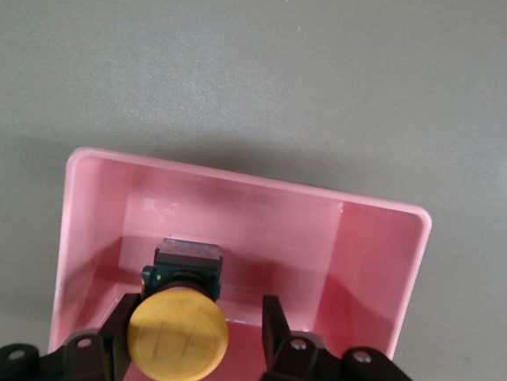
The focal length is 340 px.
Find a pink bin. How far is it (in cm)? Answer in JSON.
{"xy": [339, 254], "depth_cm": 20.2}
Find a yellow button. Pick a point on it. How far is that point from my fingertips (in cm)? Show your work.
Where the fingertips would meet: pixel (204, 313), depth ≈ 16.4 cm
Yellow button: pixel (177, 329), depth ≈ 12.8 cm
Ahead = object depth - fingertip depth = 12.8 - 16.4 = -3.6 cm
Right of the fingertips ≈ -0.7 cm
Down from the fingertips ≈ -0.7 cm
Straight-line distance = √(ahead² + right² + down²) = √((-3.6)² + (-0.7)² + (-0.7)²) = 3.7 cm
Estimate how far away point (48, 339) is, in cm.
21.2
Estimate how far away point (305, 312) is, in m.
0.216
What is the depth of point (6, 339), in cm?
21.1
